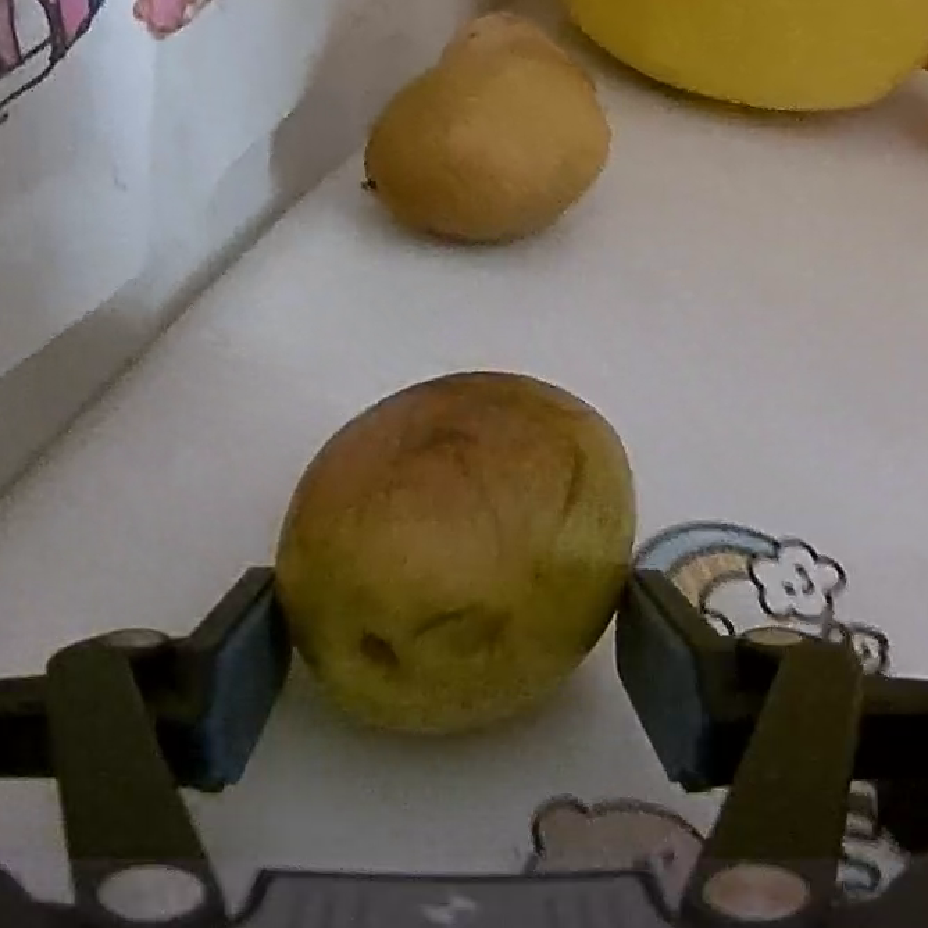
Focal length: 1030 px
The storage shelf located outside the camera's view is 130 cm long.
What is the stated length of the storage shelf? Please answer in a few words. 130 cm
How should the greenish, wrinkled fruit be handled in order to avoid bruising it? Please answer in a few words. Gently, with light, even pressure
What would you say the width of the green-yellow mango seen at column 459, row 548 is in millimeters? around 49 mm
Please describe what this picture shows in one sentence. A black gripper is positioned around a green-yellow, mango-like fruit on a white surface with cartoon drawings, while a yellower fruit and part of a yellow object appear behind it.
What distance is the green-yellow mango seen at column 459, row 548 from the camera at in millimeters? around 128 mm
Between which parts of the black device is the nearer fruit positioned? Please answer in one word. Jaws
